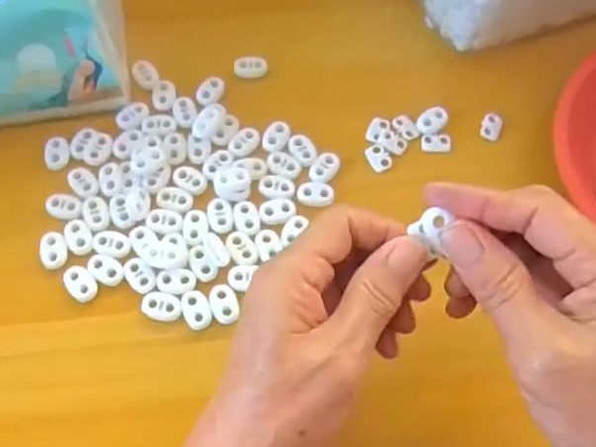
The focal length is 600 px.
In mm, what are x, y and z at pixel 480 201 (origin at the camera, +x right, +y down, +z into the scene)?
(75, -9, 253)

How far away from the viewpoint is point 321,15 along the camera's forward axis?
16.85 inches

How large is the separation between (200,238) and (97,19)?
0.14 metres

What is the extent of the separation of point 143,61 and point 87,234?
128 millimetres

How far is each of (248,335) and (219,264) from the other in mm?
106

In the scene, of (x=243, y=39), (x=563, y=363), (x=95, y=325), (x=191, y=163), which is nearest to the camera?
(x=563, y=363)

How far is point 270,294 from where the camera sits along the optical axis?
0.25 metres

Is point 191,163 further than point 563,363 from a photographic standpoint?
Yes

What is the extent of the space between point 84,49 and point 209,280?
0.15 m

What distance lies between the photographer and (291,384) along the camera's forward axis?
9.19 inches

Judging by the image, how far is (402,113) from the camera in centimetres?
39.8

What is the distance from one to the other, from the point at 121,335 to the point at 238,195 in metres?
0.11

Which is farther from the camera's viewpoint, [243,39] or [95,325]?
[243,39]

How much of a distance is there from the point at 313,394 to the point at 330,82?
0.24 metres

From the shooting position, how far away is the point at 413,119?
1.298 feet

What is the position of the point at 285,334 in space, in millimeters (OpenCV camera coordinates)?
(-5, 45, 242)

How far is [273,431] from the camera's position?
232 millimetres

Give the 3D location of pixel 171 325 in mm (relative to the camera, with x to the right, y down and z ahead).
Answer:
(-71, 58, 338)

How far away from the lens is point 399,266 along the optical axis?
258 millimetres

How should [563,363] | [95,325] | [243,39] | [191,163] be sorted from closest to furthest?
1. [563,363]
2. [95,325]
3. [191,163]
4. [243,39]

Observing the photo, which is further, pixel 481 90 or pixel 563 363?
pixel 481 90

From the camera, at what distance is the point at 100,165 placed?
371 millimetres

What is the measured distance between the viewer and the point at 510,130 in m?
0.40
